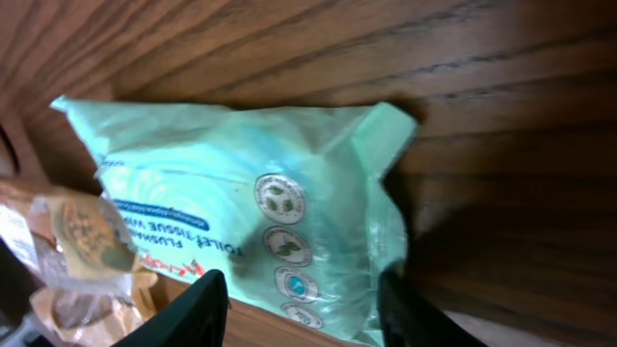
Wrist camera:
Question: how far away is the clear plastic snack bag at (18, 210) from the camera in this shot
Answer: The depth is 168 mm.

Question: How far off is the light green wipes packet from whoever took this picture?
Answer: I'd estimate 77 mm.

